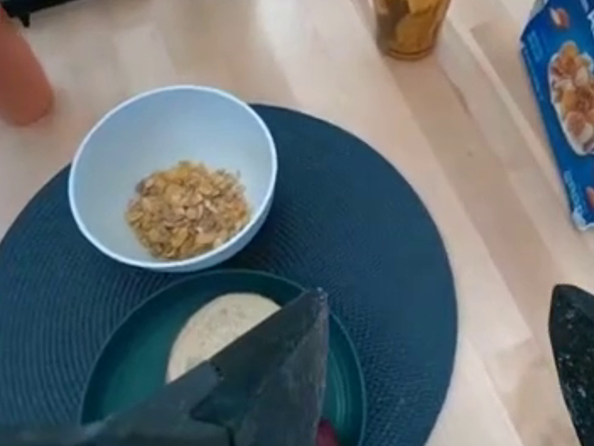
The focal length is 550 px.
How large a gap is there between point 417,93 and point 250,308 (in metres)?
0.26

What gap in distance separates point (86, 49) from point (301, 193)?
0.27 m

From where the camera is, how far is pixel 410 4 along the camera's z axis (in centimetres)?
45.2

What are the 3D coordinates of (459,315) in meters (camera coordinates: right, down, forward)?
(0.131, 0.074, 0.426)

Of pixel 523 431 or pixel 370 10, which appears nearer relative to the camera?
pixel 523 431

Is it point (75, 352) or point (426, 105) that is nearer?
point (75, 352)

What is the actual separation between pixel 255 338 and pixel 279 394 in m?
0.01

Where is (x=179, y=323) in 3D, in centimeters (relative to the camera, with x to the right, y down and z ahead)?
(-8.7, 7.6, 43.4)

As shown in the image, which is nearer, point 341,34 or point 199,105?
point 199,105

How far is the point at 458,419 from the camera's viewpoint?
15.60 inches

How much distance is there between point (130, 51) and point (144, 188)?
0.547ft

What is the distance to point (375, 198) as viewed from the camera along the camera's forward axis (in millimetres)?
471

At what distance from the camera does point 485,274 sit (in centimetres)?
43.6

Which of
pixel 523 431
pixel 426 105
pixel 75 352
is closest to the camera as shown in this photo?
pixel 523 431

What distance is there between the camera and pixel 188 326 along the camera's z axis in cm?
43.0

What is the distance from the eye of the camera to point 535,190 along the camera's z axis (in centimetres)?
45.9

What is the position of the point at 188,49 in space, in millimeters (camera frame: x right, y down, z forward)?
(-104, -169, 561)

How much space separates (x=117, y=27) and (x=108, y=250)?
0.28 metres

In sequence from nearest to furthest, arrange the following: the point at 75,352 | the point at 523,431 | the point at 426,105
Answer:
1. the point at 523,431
2. the point at 75,352
3. the point at 426,105

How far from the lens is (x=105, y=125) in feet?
1.47

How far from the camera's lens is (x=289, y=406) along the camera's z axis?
0.259 ft

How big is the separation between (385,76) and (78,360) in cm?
36.0

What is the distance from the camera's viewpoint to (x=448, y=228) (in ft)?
1.50
